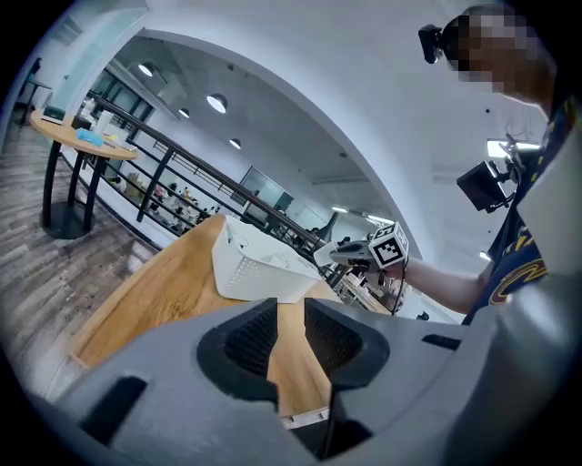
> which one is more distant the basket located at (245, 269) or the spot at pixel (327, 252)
spot at pixel (327, 252)
